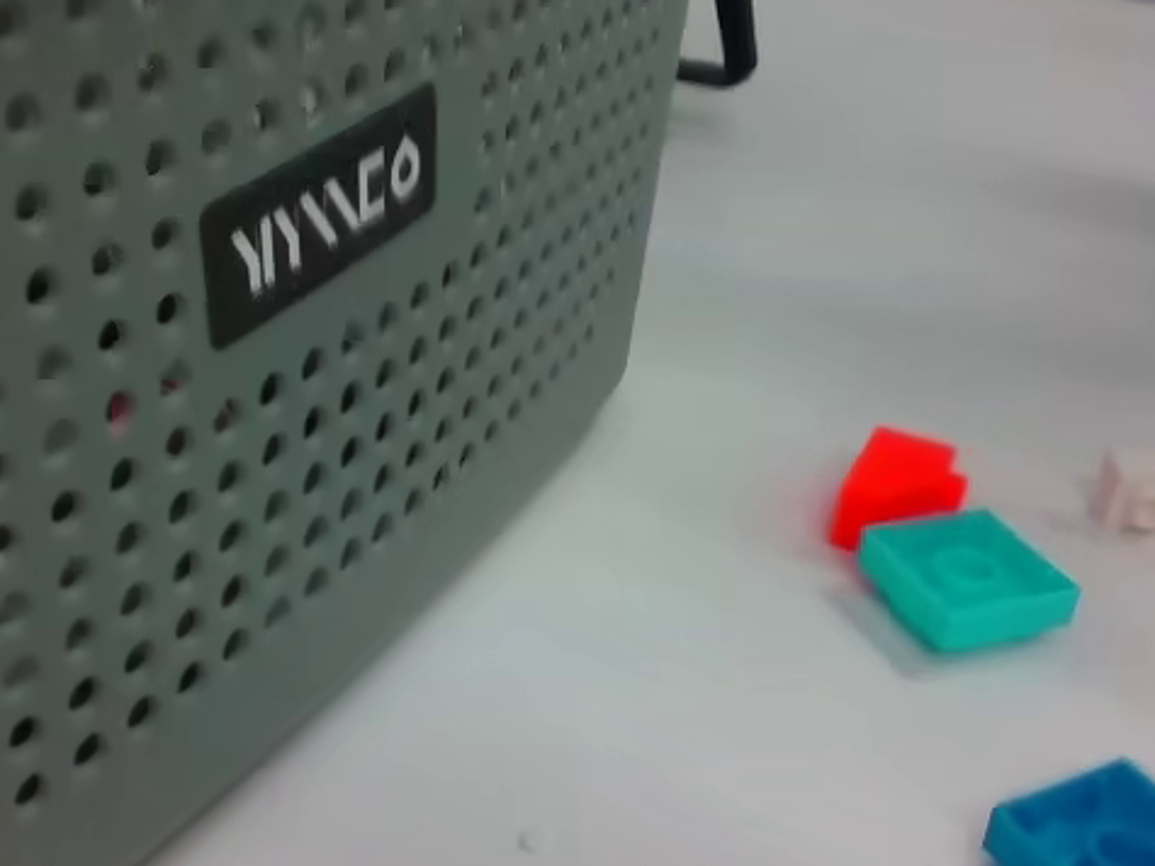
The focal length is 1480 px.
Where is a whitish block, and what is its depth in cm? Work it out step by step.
Position in the image: (1151, 492)
Endpoints: (1142, 536), (1150, 452)
Span in the image = sqrt((1150 - 1142)^2 + (536 - 452)^2) = 84 px
Actual span ≈ 2.0 cm
Distance = focal length * actual span / span in the image = 1480 * 2.0 / 84 = 35.2 cm
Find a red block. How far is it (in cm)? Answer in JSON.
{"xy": [896, 478], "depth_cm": 33.4}
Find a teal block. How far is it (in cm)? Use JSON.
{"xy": [966, 577], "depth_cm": 30.8}
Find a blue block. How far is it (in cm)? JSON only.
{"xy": [1105, 855], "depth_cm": 24.4}
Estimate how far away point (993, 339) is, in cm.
43.2
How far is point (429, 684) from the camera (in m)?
0.29
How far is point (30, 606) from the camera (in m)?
0.19
